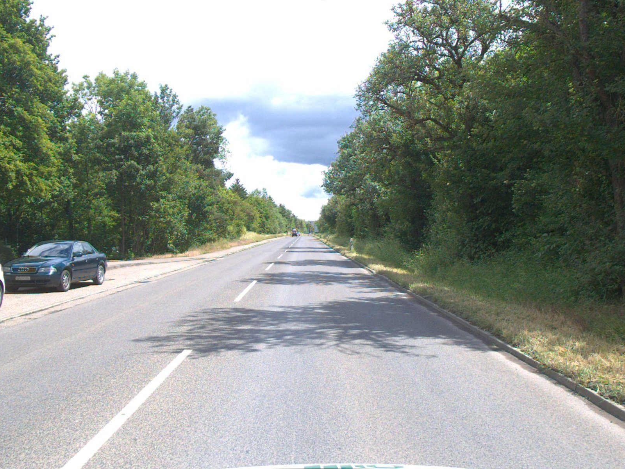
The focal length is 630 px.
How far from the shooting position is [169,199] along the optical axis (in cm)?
4342

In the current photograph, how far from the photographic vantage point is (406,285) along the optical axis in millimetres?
17307

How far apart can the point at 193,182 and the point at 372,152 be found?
704 inches

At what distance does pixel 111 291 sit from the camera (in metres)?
18.9

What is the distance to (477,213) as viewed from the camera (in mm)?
21541

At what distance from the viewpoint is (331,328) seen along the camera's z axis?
10.1 metres

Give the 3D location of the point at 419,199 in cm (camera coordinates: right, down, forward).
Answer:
(534, -169, 3139)

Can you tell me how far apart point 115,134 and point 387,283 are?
29612 millimetres

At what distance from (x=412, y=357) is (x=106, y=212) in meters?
45.0

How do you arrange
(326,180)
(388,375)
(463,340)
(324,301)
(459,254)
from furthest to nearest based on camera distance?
(326,180), (459,254), (324,301), (463,340), (388,375)

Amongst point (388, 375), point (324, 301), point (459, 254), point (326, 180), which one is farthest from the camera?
point (326, 180)

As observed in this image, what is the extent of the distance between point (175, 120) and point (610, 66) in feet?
128

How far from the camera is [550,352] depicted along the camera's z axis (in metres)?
7.24

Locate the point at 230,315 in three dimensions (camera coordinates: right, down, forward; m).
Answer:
(-1.53, 1.44, 11.81)

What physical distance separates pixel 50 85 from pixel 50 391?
32447mm

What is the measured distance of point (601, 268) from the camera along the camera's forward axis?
11.2 meters

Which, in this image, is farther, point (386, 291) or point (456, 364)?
point (386, 291)

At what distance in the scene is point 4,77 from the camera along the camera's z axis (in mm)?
33556

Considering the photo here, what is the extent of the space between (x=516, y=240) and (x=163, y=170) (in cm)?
2807

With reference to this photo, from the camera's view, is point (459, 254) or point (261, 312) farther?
point (459, 254)

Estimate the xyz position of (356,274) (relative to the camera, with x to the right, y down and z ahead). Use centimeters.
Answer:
(167, 144, 2372)

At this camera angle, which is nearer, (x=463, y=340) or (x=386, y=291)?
(x=463, y=340)

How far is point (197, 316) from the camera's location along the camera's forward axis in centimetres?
1178
